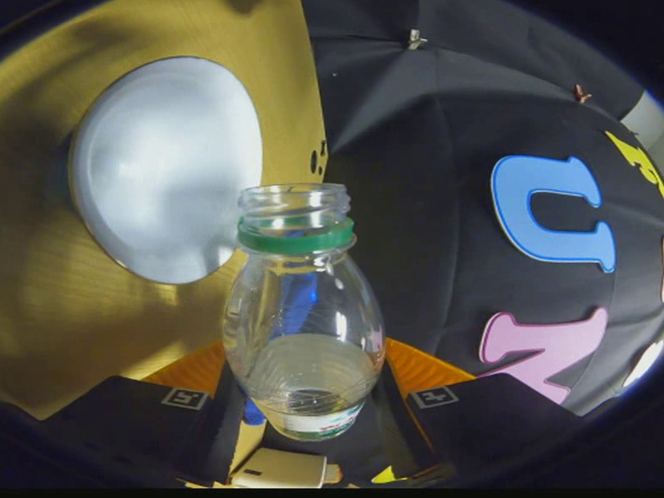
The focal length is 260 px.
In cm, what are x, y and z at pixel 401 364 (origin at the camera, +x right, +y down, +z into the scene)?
(3.4, 6.1, 10.5)

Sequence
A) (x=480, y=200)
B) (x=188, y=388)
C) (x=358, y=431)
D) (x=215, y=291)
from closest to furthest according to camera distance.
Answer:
(x=188, y=388) < (x=215, y=291) < (x=358, y=431) < (x=480, y=200)

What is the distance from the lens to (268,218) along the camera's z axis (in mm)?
82

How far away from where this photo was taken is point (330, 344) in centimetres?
8.7

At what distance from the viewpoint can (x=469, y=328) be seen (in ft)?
1.200

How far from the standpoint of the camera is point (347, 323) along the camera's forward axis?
90 millimetres

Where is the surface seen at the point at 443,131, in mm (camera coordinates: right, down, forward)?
(276, -316, 499)

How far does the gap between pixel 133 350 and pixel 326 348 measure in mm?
106

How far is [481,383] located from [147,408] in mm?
124

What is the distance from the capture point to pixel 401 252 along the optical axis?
456mm

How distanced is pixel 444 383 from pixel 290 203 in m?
0.101

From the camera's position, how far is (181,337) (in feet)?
0.459

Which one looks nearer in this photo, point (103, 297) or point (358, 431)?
point (103, 297)

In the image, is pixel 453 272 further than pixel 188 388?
Yes

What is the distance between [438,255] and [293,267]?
403 millimetres

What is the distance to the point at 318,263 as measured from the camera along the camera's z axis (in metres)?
0.088

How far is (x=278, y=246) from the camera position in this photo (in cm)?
8.1

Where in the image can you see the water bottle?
(304, 325)
